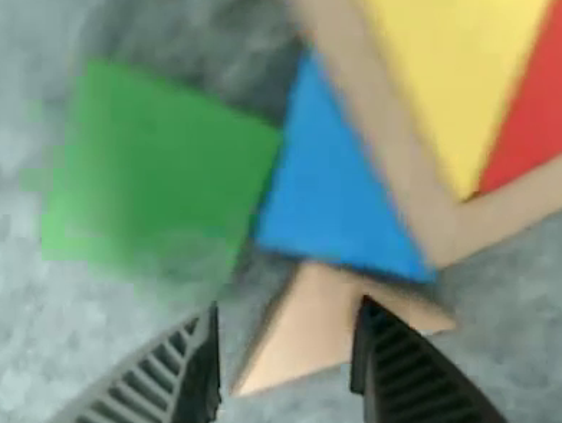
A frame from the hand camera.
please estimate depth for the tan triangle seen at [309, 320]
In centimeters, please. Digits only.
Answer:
11.8
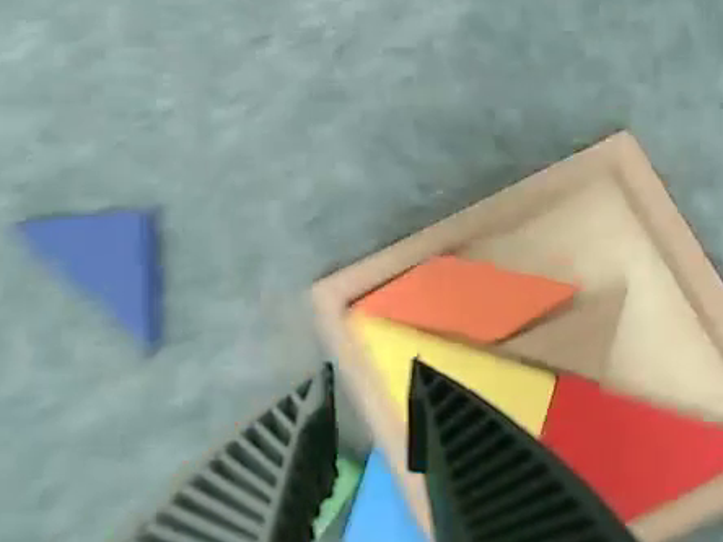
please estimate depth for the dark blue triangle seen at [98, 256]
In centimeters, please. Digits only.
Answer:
24.3
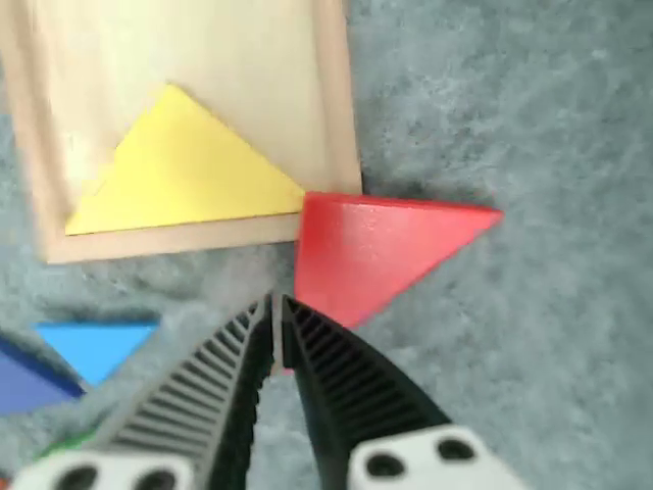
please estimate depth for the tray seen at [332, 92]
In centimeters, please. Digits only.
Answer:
14.5
